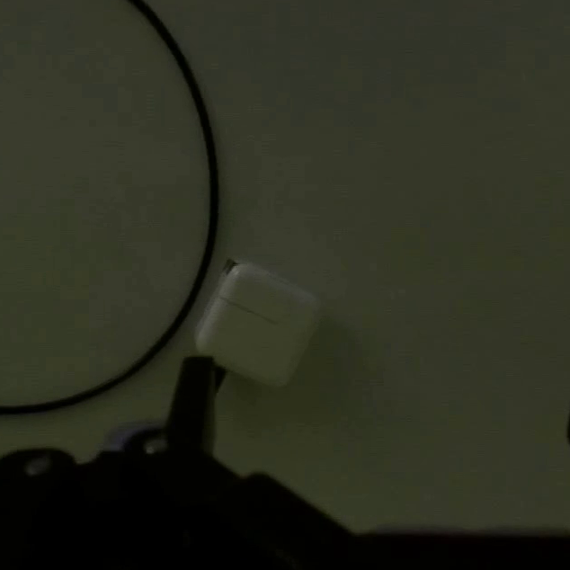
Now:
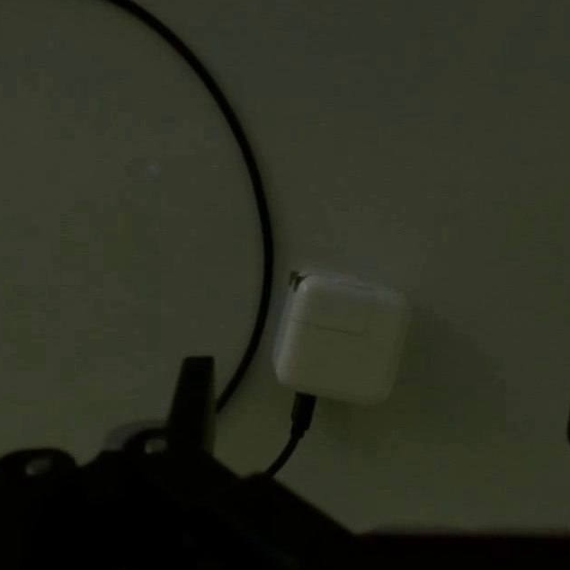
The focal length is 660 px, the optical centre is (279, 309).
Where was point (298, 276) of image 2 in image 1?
[232, 262]
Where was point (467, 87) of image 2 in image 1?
[406, 136]
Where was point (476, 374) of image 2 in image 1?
[370, 382]
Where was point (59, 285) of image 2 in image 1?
[19, 226]
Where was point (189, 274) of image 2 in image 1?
[138, 242]
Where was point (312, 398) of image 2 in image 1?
[224, 373]
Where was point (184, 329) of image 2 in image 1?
[123, 289]
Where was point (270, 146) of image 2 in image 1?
[232, 146]
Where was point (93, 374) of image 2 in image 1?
[32, 313]
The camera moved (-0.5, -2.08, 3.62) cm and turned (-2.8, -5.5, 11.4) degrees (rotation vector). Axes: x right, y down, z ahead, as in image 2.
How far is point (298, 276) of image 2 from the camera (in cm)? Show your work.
Same point in image 1: (232, 262)
Lens distortion: small
Without the rotation = (232, 262) rotated by (2.8, 5.5, -11.4) degrees = (283, 234)
Shift in y = 234 − 276 = -42 px
Pixels from centre = 234 − 309 = -75 px
Depth = (focal length × move down − pixels from centre × move ahead) ÷ shift = (660 × (-2.08) − (-75) × 3.62) ÷ (-42) = (-1372.8 − (-271.5)) ÷ (-42) = -1101.3 ÷ (-42) = 26.2 cm
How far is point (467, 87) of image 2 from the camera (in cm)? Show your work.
Same point in image 1: (406, 136)
Lens distortion: small
Without the rotation = (406, 136) rotated by (2.8, 5.5, -11.4) degrees = (433, 68)
Shift in x = 433 − 467 = -34 px
Pixels from centre = 433 − 279 = 154 px
Depth = (focal length × move right − pixels from centre × move ahead) ÷ shift = (660 × (-0.5) − 154 × 3.62) ÷ (-34) = (-330 − 557.48) ÷ (-34) = -887.48 ÷ (-34) = 26.1 cm
